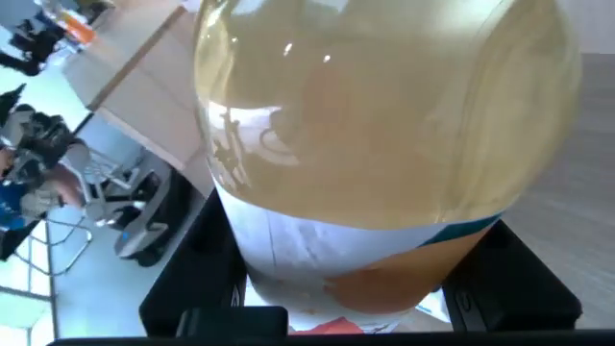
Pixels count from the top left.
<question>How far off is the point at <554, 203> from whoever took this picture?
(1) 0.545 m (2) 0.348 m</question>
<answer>2</answer>
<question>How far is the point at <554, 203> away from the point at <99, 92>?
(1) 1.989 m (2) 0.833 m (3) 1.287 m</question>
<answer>2</answer>
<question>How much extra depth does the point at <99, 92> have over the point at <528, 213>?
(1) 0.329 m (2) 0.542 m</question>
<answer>1</answer>
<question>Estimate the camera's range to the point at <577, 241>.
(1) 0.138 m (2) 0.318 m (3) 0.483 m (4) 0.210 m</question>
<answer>2</answer>
